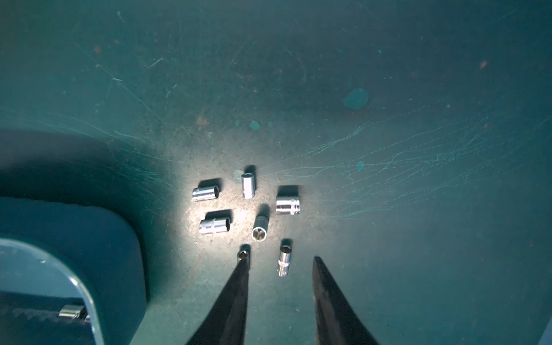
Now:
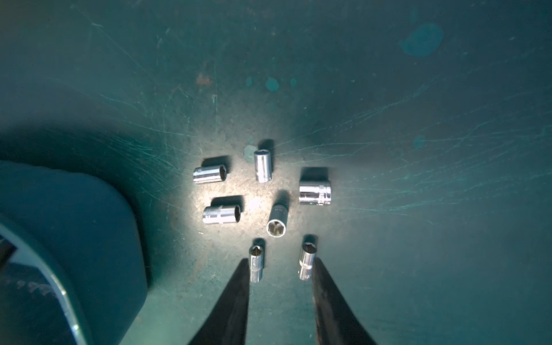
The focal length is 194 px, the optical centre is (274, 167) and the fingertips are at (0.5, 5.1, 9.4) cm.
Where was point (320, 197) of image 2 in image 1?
[291, 208]
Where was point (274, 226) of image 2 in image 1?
[257, 233]
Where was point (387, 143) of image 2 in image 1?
[338, 167]
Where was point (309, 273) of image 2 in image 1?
[288, 270]
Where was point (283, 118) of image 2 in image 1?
[263, 150]
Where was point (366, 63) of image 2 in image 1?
[321, 112]
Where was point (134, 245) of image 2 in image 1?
[136, 257]
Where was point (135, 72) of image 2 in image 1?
[146, 115]
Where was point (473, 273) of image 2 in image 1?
[408, 261]
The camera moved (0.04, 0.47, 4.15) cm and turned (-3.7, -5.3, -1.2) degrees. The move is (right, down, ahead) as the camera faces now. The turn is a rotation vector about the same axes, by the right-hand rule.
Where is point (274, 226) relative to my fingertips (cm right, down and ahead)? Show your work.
In image 1: (257, 233)
Lens distortion: small
Without the rotation = (257, 233) rotated by (3.7, 5.3, 1.2) degrees = (274, 219)
Shift in y = 219 - 226 = -7 px, too small to triangulate
Depth: about 13.8 cm
Right of the camera: about 0.0 cm
Down from the camera: about 4.0 cm
Offset = (right, down, depth) - fingertips = (0.0, 4.0, 13.8) - (0.5, 5.1, 9.4) = (-0.5, -1.1, 4.4) cm
Between the fingers? no
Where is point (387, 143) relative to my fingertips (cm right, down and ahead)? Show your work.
In image 1: (338, 167)
Lens distortion: small
Without the rotation = (338, 167) rotated by (3.7, 5.3, 1.2) degrees = (359, 156)
Shift in x = 359 - 387 = -28 px
Pixels from centre = 359 - 274 = 85 px
Depth = (focal length * move right - pixels from centre * move ahead) / shift = (194 * 0.04 - 85 * 4.15) / (-28) = (7.76 - 352.75) / (-28) = -344.99 / (-28) = 12.3 cm
Right of the camera = (x - centre x) * depth / focal length = (387 - 274) * 12.3 / 194 = 7.2 cm
Down from the camera = (y - centre y) * depth / focal length = (143 - 167) * 12.3 / 194 = -1.5 cm
Offset = (right, down, depth) - fingertips = (7.2, -1.5, 12.3) - (0.5, 5.1, 9.4) = (6.7, -6.6, 2.9) cm
Between the fingers? no
